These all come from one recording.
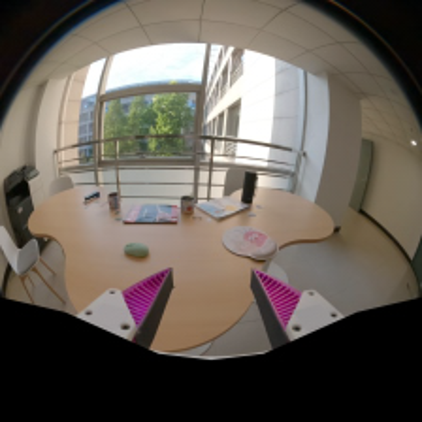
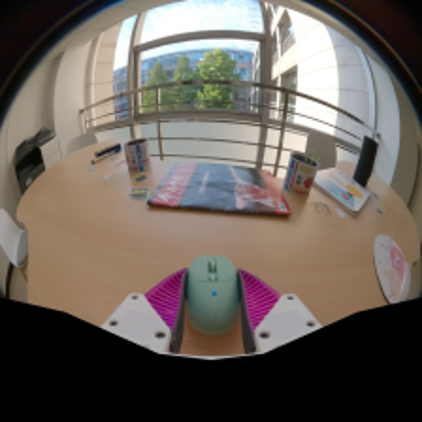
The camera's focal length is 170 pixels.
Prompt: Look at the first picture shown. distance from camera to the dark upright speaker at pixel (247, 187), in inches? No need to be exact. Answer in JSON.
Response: {"value_in": 41}

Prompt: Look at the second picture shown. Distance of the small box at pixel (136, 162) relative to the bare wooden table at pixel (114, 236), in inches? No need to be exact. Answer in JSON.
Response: {"value_in": 10}

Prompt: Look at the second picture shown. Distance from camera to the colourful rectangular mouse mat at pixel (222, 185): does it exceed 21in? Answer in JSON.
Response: {"value": false}

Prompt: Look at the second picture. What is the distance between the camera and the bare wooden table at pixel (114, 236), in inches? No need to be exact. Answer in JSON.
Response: {"value_in": 10}

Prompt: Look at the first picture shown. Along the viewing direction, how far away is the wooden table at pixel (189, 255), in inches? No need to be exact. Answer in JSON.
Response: {"value_in": 23}

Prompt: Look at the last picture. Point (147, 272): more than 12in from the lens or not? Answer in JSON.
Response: {"value": false}

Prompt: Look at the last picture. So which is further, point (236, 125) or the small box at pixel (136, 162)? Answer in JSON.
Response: {"value": "point (236, 125)"}

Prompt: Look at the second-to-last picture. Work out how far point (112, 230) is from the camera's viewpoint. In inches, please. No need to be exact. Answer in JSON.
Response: {"value_in": 26}

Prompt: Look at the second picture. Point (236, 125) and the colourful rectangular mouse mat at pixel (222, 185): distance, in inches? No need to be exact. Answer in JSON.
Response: {"value_in": 55}

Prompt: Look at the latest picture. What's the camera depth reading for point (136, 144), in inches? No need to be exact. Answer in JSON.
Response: {"value_in": 15}

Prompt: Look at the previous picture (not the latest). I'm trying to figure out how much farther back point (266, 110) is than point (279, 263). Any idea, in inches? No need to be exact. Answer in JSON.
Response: {"value_in": 43}

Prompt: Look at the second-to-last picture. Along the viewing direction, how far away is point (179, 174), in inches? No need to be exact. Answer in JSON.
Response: {"value_in": 85}

